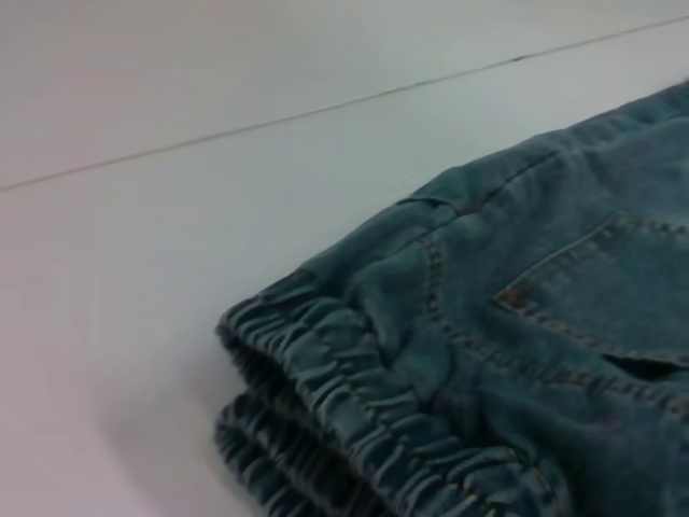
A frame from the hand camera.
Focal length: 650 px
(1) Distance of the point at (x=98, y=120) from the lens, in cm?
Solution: 41.2 centimetres
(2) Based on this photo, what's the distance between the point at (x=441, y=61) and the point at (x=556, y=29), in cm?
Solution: 14.9 centimetres
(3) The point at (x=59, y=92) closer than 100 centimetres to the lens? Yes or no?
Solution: Yes
